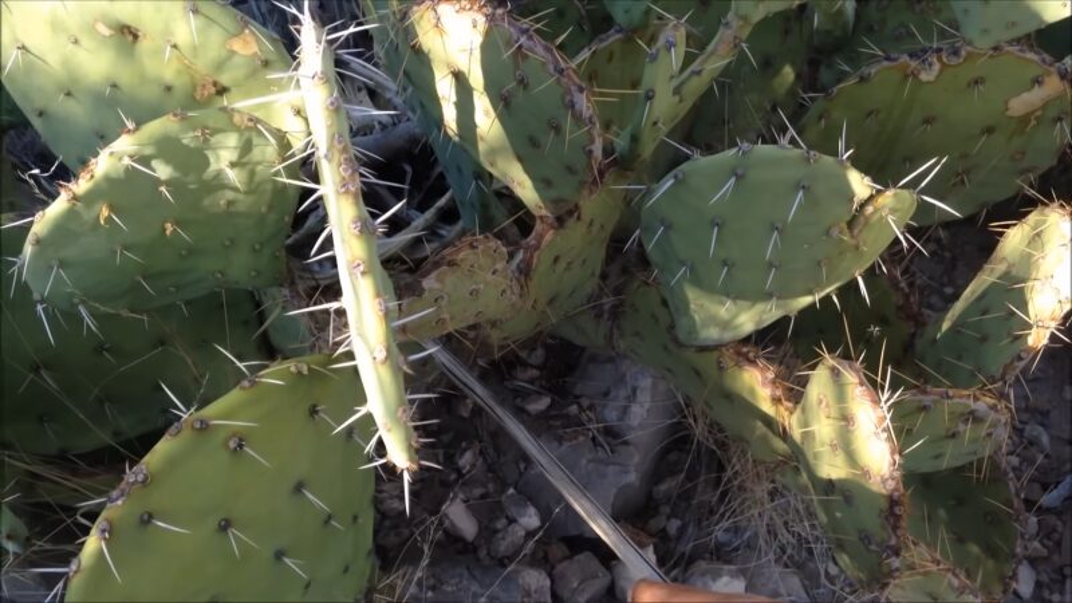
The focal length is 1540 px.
Question: Need the farther of the pebble at (716, 578) and the green cactus pad at (168, 216) from the camera.
Answer: My answer is the pebble.

Question: Can you measure the green cactus pad at (168, 216) to the pebble at (716, 578)?
Answer: Best guess: 43.7 cm.

